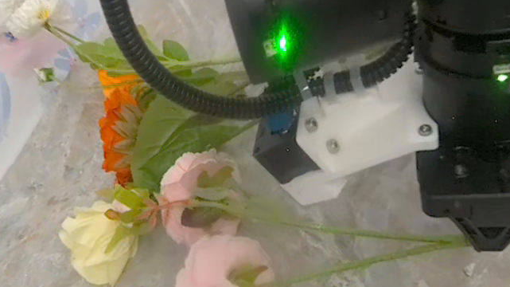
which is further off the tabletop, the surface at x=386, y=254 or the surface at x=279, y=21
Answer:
The surface at x=279, y=21
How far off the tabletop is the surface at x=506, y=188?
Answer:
14.0 cm
